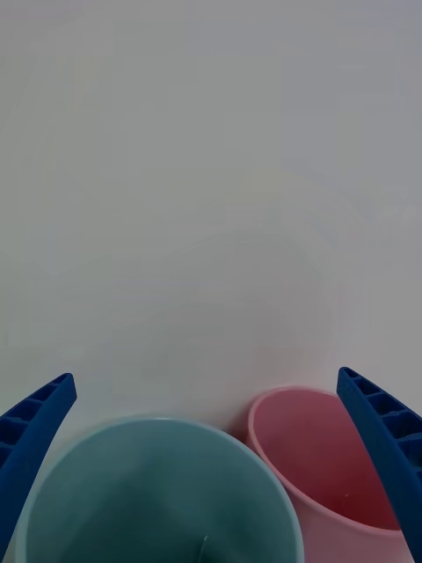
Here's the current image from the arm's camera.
Input: Say the depth of the spot at pixel [111, 250]. (Unit: centimeters) Format: JSON
Output: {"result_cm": 22.3}
Input: How far is the spot at pixel [331, 221] from me, looking through this camera, in centimeters? Format: JSON
Output: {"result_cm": 31.0}
Input: Looking at this photo, what's the depth of the pink bin at [326, 467], in centimeters? Format: JSON
Output: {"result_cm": 39.2}
Input: When you look at this picture and think about how far things are from the camera, which would you say is nearer, the spot at pixel [61, 58] or the spot at pixel [287, 522]? Format: JSON
Output: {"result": "spot at pixel [61, 58]"}
Input: As seen in the photo, which lies farther from the camera: the spot at pixel [405, 218] or the spot at pixel [319, 126]? Format: JSON
Output: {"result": "spot at pixel [405, 218]"}
Input: What is the direct line distance between the spot at pixel [111, 250] and the pink bin at [326, 467], in centimeters? Format: JSON
Output: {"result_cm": 34.8}
Input: What is the true 3D distance from the spot at pixel [319, 126] to the spot at pixel [331, 221], in centimeters? Format: JSON
Output: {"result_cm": 8.3}
Input: Say how far the spot at pixel [287, 522] is from the spot at pixel [181, 238]. (Unit: centimeters) Format: JSON
Output: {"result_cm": 20.0}
